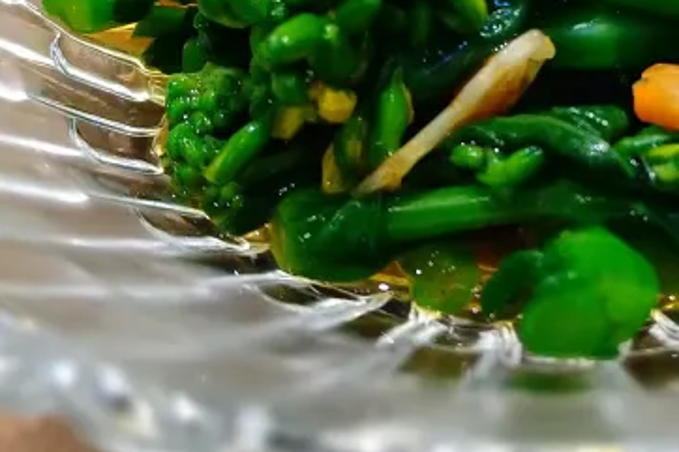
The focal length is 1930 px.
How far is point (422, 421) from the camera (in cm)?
12.9
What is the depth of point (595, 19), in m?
0.167
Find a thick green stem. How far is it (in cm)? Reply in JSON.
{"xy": [417, 224], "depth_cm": 15.9}
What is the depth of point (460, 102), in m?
0.161
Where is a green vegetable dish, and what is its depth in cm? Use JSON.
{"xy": [576, 21], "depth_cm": 16.7}
